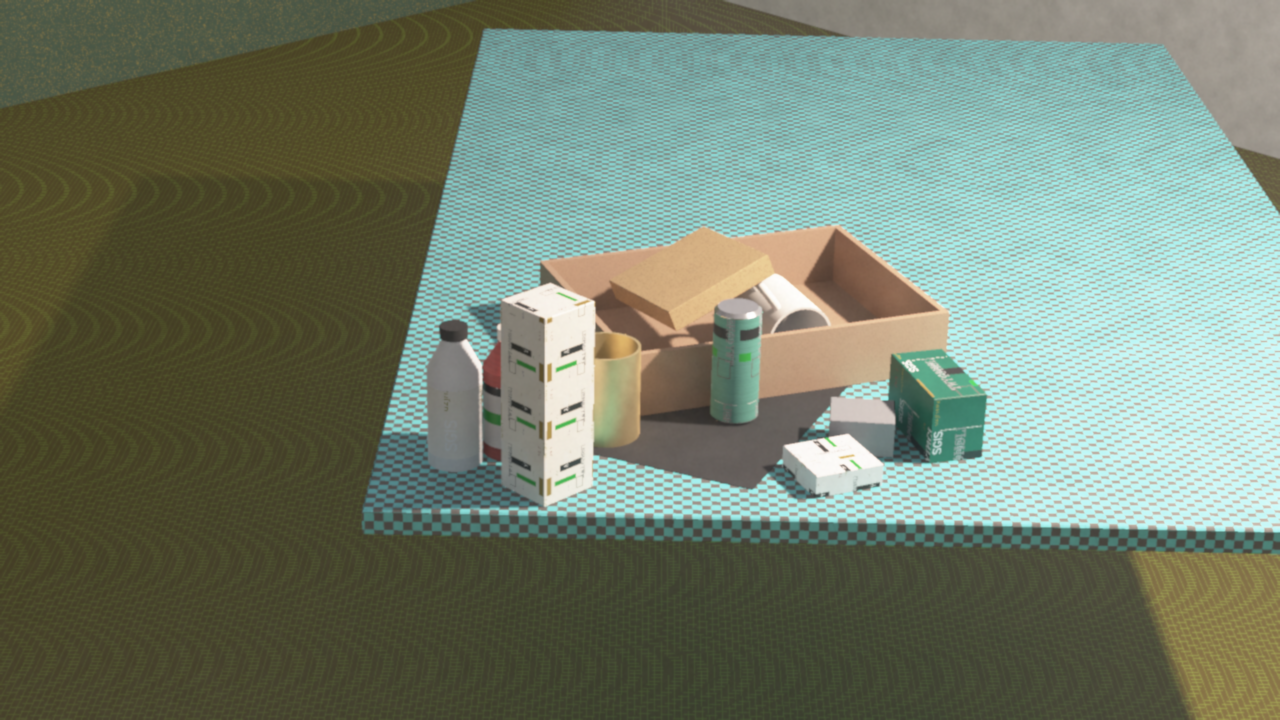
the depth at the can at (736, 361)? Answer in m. Looks like 2.6 m.
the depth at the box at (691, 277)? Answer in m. Looks like 2.7 m.
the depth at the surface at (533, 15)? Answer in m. Looks like 6.5 m.
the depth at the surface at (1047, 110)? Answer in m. Looks like 3.7 m.
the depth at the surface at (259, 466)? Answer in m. Looks like 4.0 m.
